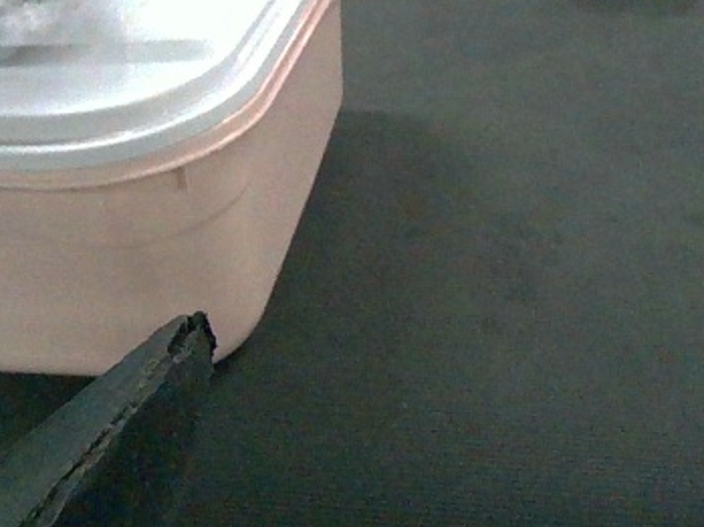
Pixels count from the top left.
lateral gap to the beige bin at (113, 186) (centimeters): left 13.3
axial distance tip to the beige bin at (113, 186) (centimeters): 16.4
